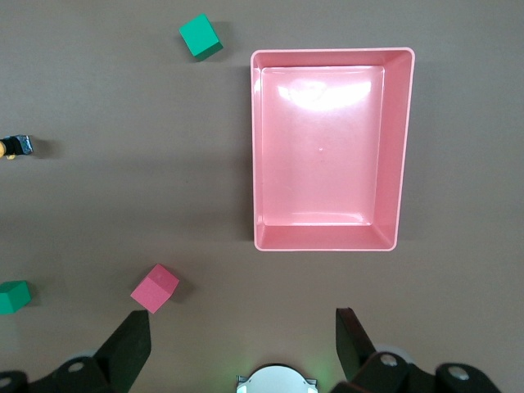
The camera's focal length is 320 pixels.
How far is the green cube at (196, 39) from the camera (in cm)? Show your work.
True size ~ 4.9 cm
Opposite edges: (187, 45), (214, 30)
Size in pixels = sqrt((214 - 187)**2 + (45 - 30)**2) = 31 px
Distance = focal length * true size / size in pixels = 320 * 4.9 / 31 = 50.6 cm
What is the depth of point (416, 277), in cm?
65.7
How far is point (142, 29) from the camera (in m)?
0.56
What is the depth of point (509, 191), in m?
0.60
